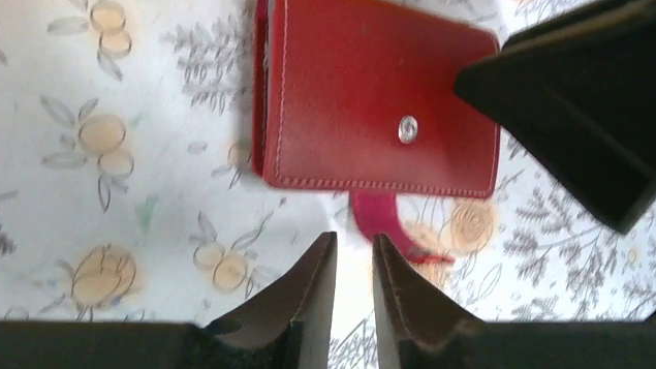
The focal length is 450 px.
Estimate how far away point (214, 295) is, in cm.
15.3
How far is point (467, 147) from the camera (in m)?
0.179
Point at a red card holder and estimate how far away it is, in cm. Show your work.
Pixel: (361, 59)
Edge pixels: (372, 189), (381, 0)
Span in the image = √((381 - 372)² + (189 - 0)²) = 189 px
True span ≈ 6.8 cm
Depth = focal length × true span / span in the image = 450 × 6.8 / 189 = 16.2 cm
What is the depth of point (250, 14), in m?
0.160
